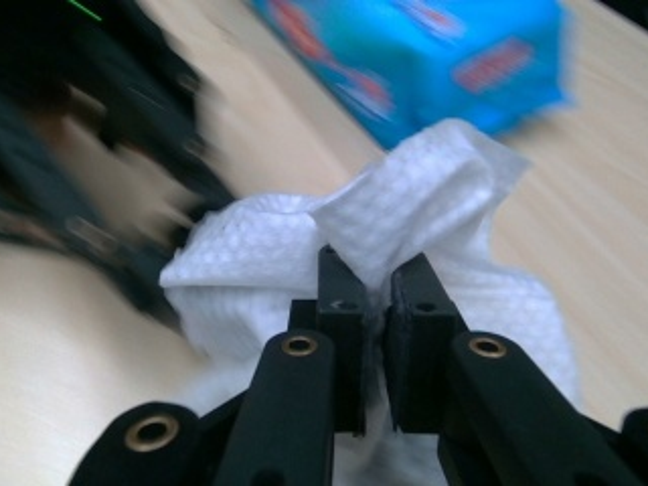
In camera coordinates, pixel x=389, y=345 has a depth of 8.5 cm.
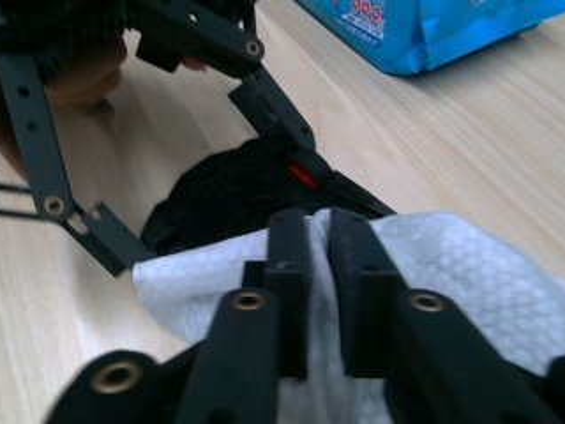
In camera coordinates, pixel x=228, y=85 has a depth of 21.4 cm.
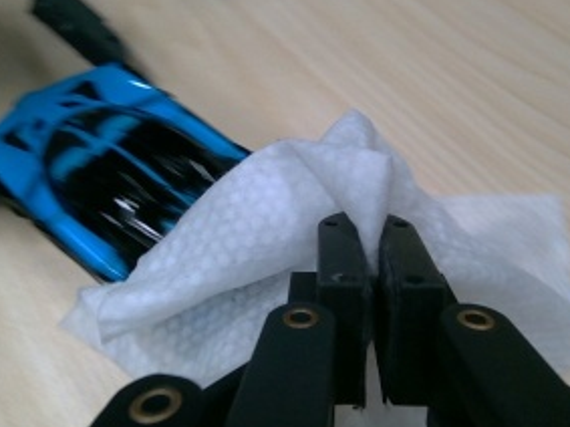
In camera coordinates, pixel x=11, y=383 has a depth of 14.1 cm.
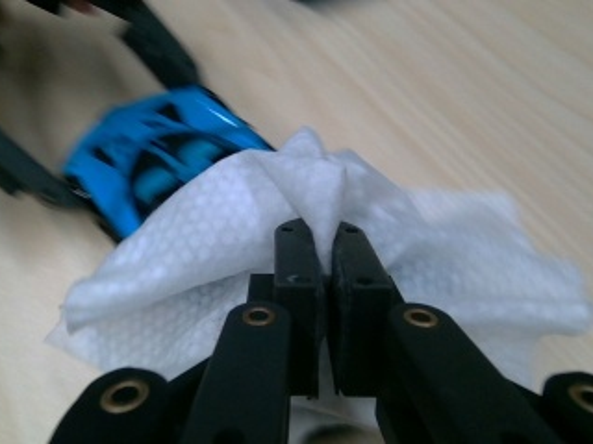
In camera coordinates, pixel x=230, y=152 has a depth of 14.7 cm.
